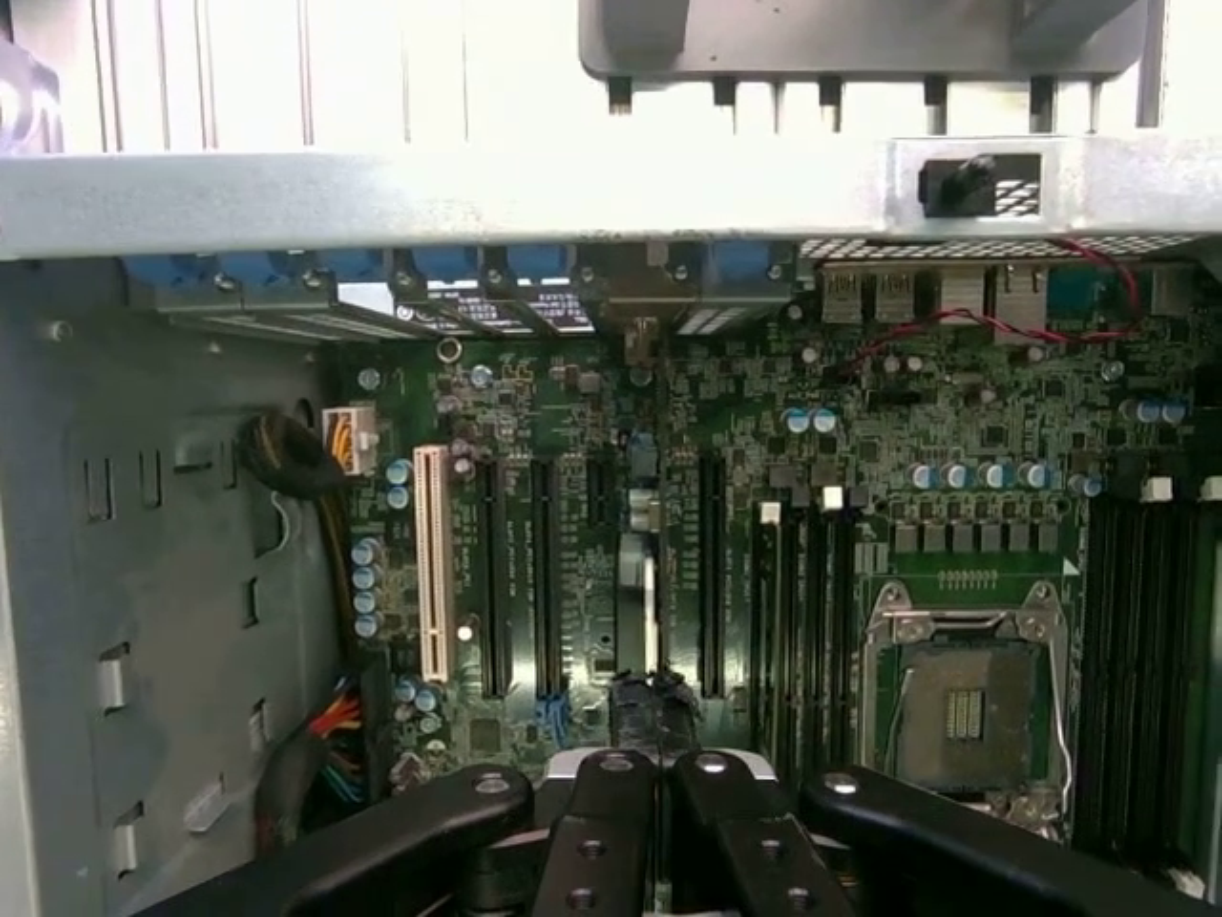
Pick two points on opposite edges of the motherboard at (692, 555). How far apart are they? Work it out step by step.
True size ≈ 30.7 cm
Edges: (352, 555), (1190, 555)
Size in the image = 1190 − 352 = 838 px
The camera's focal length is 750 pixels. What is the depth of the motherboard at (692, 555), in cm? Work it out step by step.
Distance = focal length × true size ÷ size in the image = 750 × 30.7 ÷ 838 = 27.5 cm
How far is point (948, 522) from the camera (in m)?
0.275
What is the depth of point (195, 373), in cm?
19.7
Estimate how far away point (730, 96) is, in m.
0.283
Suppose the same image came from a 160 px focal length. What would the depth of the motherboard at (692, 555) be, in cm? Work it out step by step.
Distance = focal length × true size ÷ size in the image = 160 × 30.7 ÷ 838 = 5.9 cm
